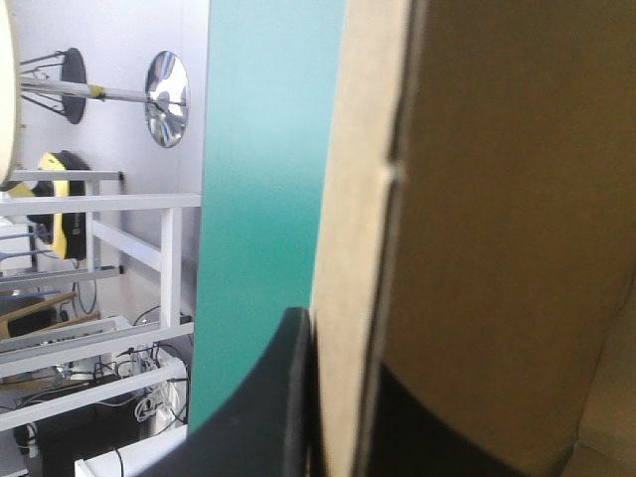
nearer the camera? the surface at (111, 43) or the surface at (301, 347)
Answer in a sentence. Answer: The surface at (301, 347) is closest.
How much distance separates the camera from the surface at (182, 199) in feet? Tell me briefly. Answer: Somewhere near 6.9 feet.
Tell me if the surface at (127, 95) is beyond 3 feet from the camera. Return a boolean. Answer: true
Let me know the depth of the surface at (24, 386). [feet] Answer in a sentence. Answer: I'd say 8.9 feet.
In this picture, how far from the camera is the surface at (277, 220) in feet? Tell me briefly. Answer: Approximately 1.5 feet.
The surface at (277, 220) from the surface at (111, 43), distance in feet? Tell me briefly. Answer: Around 9.0 feet, point to point.
